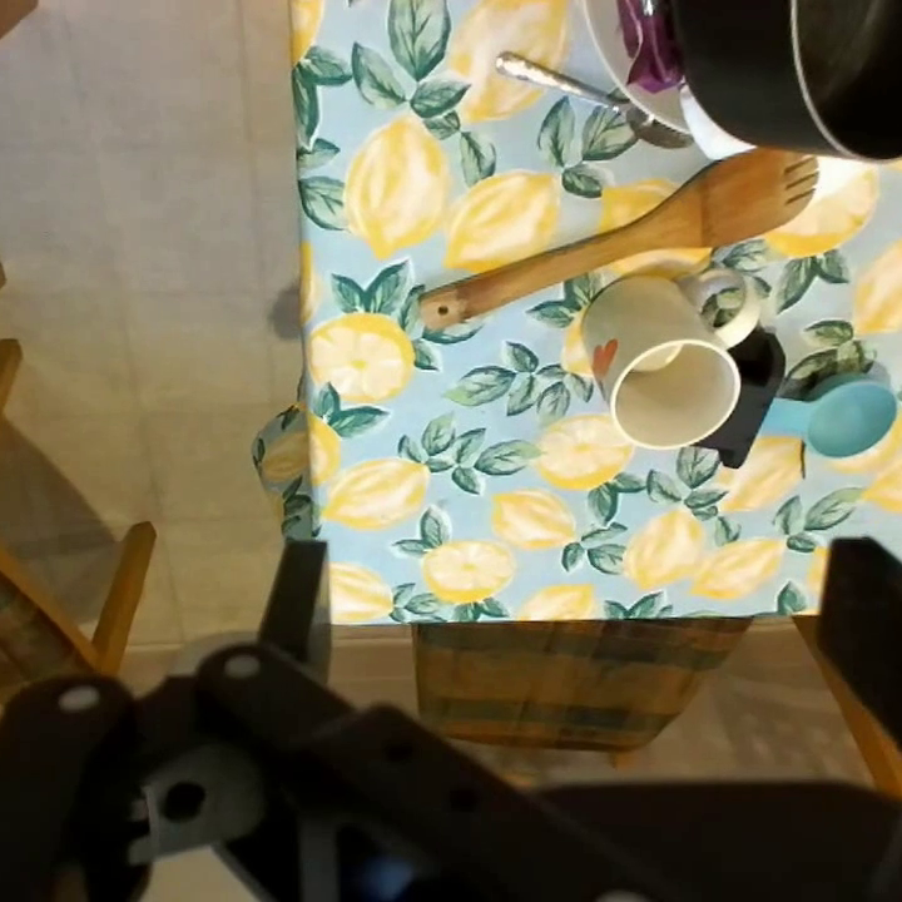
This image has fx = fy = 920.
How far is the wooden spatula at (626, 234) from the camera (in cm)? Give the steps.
Physical span ≈ 27.0 cm
Edges: (421, 303), (818, 171)
Span in pixels = √((818 − 421)² + (303 − 171)²) = 418 px
Depth = focal length × physical span ÷ span in pixels = 920 × 27.0 ÷ 418 = 59.4 cm
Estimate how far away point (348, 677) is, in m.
1.804
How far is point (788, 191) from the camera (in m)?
0.595
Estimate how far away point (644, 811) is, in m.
0.092
